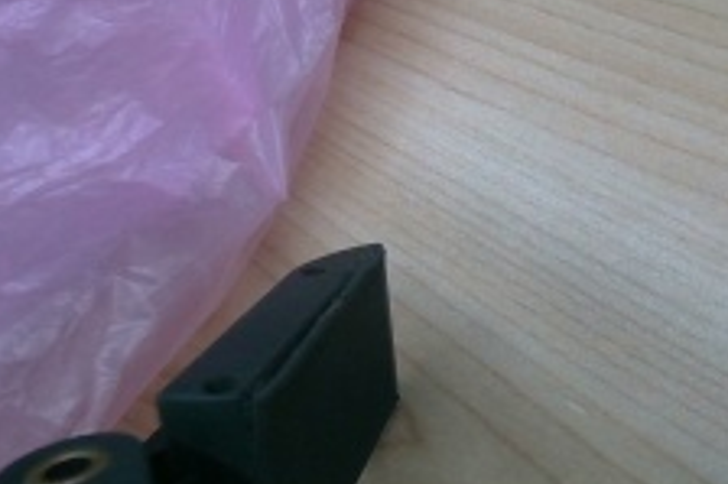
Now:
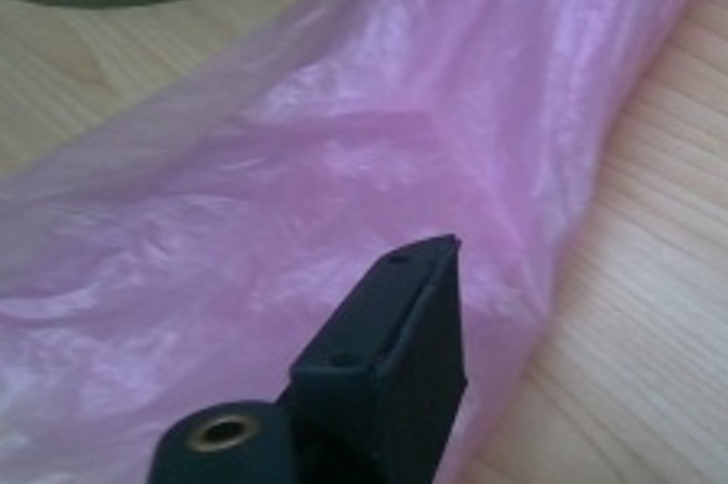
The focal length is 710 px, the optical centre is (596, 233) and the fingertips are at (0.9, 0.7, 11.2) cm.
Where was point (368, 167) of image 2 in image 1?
[31, 24]
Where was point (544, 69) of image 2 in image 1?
out of view
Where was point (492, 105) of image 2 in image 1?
out of view
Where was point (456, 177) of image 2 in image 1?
[167, 30]
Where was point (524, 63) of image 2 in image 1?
out of view
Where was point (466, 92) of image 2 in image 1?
out of view
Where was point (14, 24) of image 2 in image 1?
out of view
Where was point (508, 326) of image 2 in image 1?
[221, 211]
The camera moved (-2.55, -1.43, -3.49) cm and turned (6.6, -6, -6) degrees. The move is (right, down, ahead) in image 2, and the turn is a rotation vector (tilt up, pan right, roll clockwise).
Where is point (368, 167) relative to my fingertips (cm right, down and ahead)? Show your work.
Same point in image 1: (31, 24)
Lens distortion: small
Without the rotation = (31, 24) rotated by (-6.6, 6, 6) degrees = (175, 73)
Disparity in x = 175 - 368 = -193 px
Pixels from centre = 175 - 596 = -421 px
Depth = (focal length * move right - pixels from centre * move ahead) / disparity = (710 * (-2.55) - (-421) * (-3.49)) / (-193) = (-1810.5 - 1469.29) / (-193) = -3279.79 / (-193) = 17.0 cm
Right of the camera = (x - centre x) * depth / focal length = (368 - 596) * 17.0 / 710 = -5.5 cm
Down from the camera = (y - centre y) * depth / focal length = (167 - 233) * 17.0 / 710 = -1.6 cm
Offset = (right, down, depth) - fingertips = (-5.5, -1.6, 17.0) - (0.9, 0.7, 11.2) = (-6.4, -2.3, 5.8) cm
Is that point where the fingertips would close? no
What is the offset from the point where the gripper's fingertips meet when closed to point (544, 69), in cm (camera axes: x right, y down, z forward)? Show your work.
Same point in image 1: out of view, so can't triangulate
Depth by eye: about 18.6 cm
Right of the camera = (x - centre x) * depth / focal length = (544 - 596) * 18.6 / 710 = -1.4 cm
Down from the camera = (y - centre y) * depth / focal length = (69 - 233) * 18.6 / 710 = -4.3 cm
Offset = (right, down, depth) - fingertips = (-1.4, -4.3, 18.6) - (0.9, 0.7, 11.2) = (-2.3, -5.0, 7.4) cm
Is that point where the fingertips would close? no
